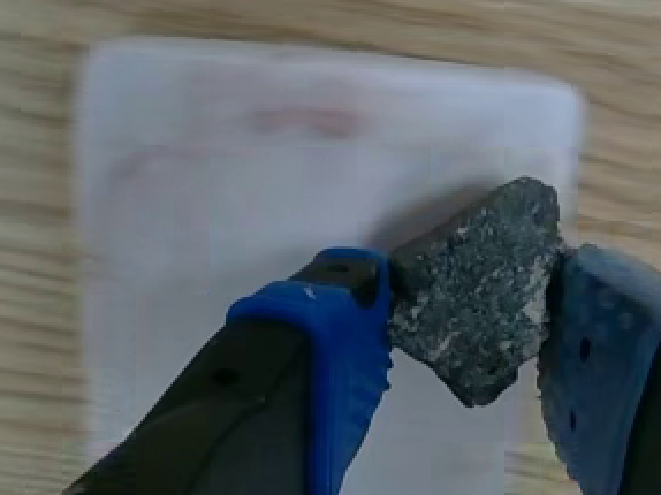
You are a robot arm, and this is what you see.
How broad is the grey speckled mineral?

2.2 centimeters

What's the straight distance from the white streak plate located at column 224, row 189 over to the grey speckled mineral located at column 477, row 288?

3.8 centimeters

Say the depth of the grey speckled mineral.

12.9 centimeters

